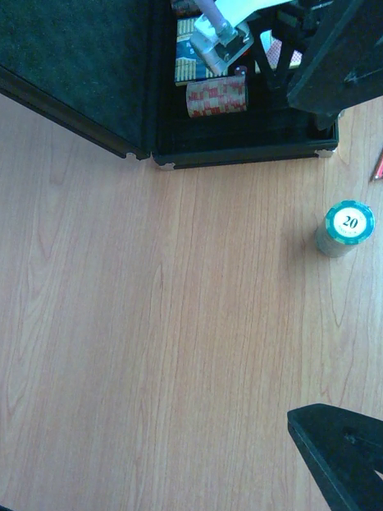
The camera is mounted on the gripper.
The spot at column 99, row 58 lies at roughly 33.1 centimetres from the camera.
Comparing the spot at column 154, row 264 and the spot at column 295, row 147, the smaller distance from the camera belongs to the spot at column 295, row 147.
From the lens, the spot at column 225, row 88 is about 36.6 centimetres away.
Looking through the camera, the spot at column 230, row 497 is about 33.0 centimetres away.
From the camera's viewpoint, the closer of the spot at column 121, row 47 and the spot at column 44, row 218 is the spot at column 121, row 47.
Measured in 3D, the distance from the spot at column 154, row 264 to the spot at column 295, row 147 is 20.8 centimetres.
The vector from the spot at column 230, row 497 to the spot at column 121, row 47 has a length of 50.3 centimetres.
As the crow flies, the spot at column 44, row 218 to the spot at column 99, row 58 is 22.8 centimetres.
